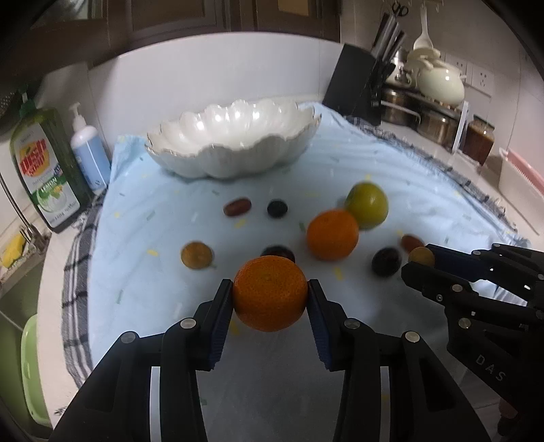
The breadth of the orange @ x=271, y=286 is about 1.6 inches.
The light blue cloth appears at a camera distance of 4.2 inches.
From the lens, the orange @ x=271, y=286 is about 4.0 inches away.
